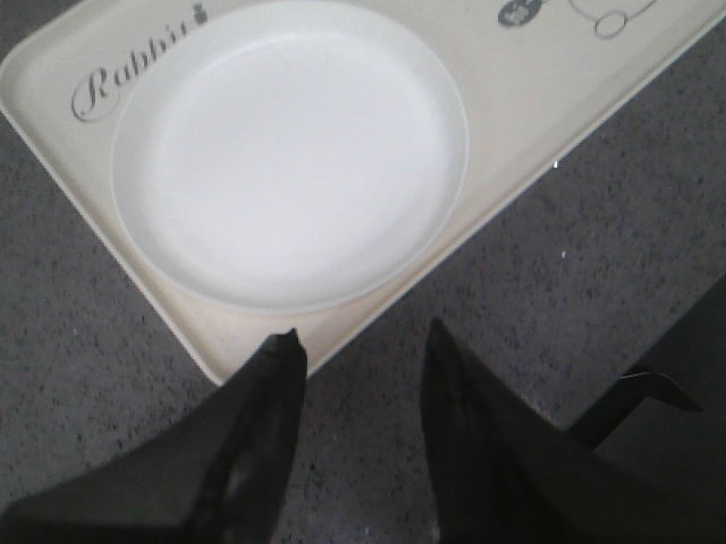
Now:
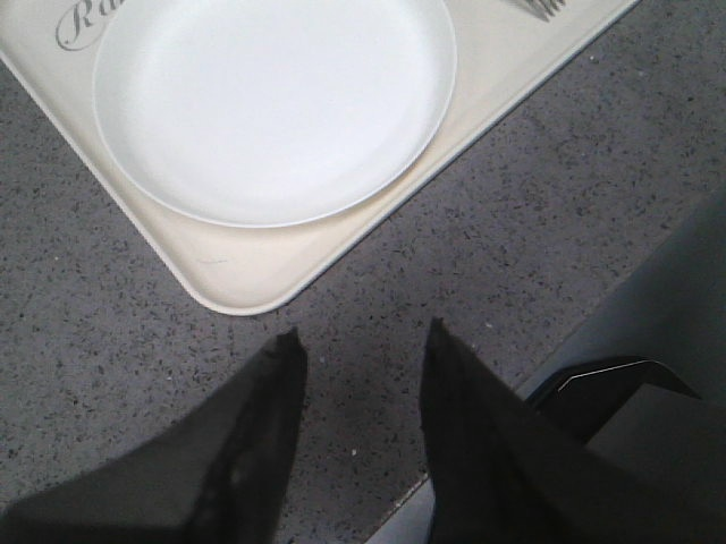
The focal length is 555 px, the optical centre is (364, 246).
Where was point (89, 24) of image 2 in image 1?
[104, 95]
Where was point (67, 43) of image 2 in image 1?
[83, 114]
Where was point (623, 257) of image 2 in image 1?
[633, 343]
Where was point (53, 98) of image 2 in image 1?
[73, 167]
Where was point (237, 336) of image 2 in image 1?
hidden
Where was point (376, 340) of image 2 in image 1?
[388, 423]
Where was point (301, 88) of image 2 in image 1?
[315, 162]
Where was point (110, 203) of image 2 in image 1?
[126, 278]
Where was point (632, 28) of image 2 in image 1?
[642, 106]
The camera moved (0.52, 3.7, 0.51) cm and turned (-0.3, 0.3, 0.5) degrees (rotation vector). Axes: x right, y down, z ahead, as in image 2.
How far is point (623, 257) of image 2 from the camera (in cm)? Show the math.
Match in image 1: (633, 343)
Lens distortion: small
Without the rotation = (633, 343) rotated by (0.3, -0.3, -0.5) degrees = (630, 337)
Parallax in y = 337 - 257 = 80 px
Pixels from centre = 337 - 246 = 91 px
Depth = (focal length * move down - pixels from centre * move ahead) / parallax = (555 * 3.7 - 91 * 0.51) / 80 = (2053.5 - 46.41) / 80 = 2007.09 / 80 = 25.1 cm
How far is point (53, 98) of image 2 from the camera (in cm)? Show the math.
Match in image 1: (73, 167)
Lens distortion: small
Without the rotation = (73, 167) rotated by (0.3, -0.3, -0.5) degrees = (68, 166)
Parallax in y = 166 - 98 = 68 px
Pixels from centre = 166 - 246 = -80 px
Depth = (focal length * move down - pixels from centre * move ahead) / parallax = (555 * 3.7 - (-80) * 0.51) / 68 = (2053.5 - (-40.8)) / 68 = 2094.3 / 68 = 30.8 cm
